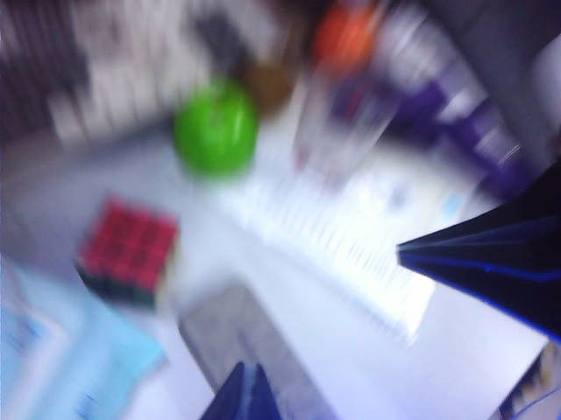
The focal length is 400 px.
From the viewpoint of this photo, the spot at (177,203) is 38.7 centimeters away.
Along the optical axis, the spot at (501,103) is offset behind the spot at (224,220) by 8.4 centimeters.
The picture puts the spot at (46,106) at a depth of 34.6 centimeters.
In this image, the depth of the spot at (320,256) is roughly 39.5 centimeters.
